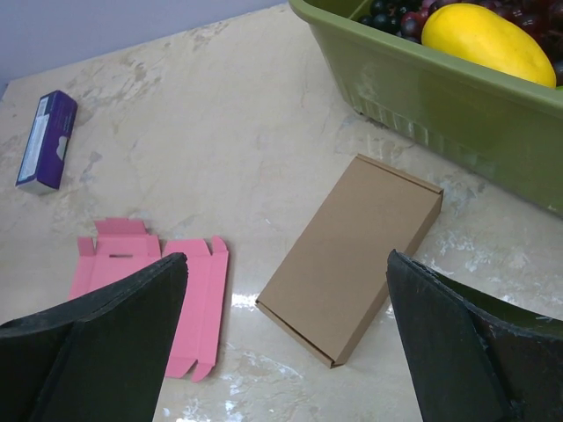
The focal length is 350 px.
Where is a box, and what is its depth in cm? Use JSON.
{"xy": [325, 294], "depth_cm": 30.7}
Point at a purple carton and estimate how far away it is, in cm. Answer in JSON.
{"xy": [40, 175], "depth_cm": 54.6}
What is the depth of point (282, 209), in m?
0.413
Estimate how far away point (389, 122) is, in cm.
35.7
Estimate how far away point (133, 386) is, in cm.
9.8
